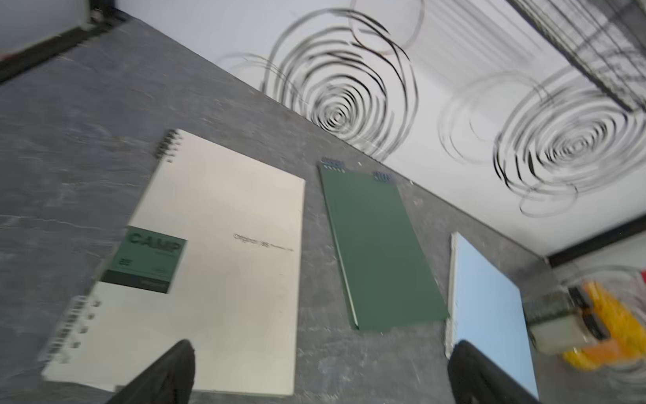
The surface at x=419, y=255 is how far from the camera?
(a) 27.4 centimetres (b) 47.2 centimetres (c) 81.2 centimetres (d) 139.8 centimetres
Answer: (b)
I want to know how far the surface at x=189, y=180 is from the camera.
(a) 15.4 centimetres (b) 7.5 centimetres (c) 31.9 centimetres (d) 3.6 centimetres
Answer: (c)
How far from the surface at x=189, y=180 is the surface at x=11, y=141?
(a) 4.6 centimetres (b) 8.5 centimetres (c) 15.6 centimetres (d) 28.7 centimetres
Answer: (c)
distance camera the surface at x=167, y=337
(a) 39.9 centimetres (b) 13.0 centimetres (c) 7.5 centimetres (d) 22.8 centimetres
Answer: (d)
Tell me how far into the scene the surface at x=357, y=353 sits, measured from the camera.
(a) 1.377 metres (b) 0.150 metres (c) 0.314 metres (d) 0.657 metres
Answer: (c)
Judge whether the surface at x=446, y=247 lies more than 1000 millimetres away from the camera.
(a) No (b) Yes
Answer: (a)
